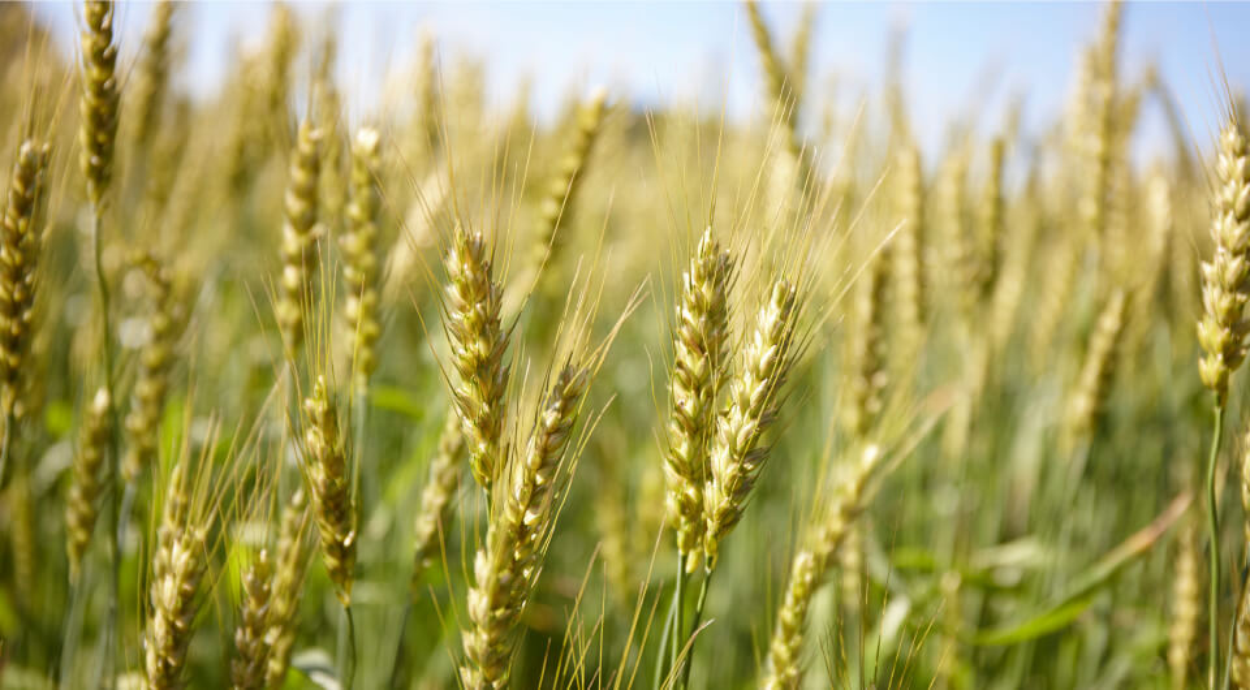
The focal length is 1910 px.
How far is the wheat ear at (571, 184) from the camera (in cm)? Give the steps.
Edge pixels: (603, 89), (535, 280)
Real size ≈ 7.3 cm
Size in pixels = √((603 − 535)² + (280 − 89)²) = 203 px
Depth = focal length × real size ÷ size in pixels = 1910 × 7.3 ÷ 203 = 68.7 cm
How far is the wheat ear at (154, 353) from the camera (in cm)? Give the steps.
Edge pixels: (150, 252), (133, 481)
Real size ≈ 7.6 cm
Size in pixels = √((150 − 133)² + (481 − 252)²) = 230 px
Depth = focal length × real size ÷ size in pixels = 1910 × 7.6 ÷ 230 = 63.1 cm
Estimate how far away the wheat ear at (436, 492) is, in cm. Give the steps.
Edge pixels: (460, 420), (414, 575)
Real size ≈ 4.9 cm
Size in pixels = √((460 − 414)² + (575 − 420)²) = 162 px
Depth = focal length × real size ÷ size in pixels = 1910 × 4.9 ÷ 162 = 57.8 cm
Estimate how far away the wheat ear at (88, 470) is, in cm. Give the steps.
Edge pixels: (105, 386), (73, 577)
Real size ≈ 6.1 cm
Size in pixels = √((105 − 73)² + (577 − 386)²) = 194 px
Depth = focal length × real size ÷ size in pixels = 1910 × 6.1 ÷ 194 = 60.1 cm
